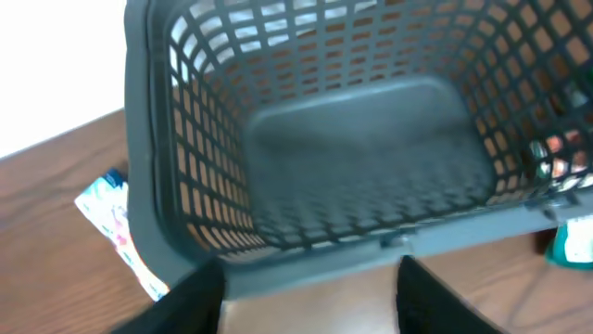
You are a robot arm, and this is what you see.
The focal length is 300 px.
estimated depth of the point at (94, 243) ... 48cm
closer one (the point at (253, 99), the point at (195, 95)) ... the point at (195, 95)
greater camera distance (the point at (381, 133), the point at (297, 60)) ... the point at (381, 133)
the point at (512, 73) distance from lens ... 39cm
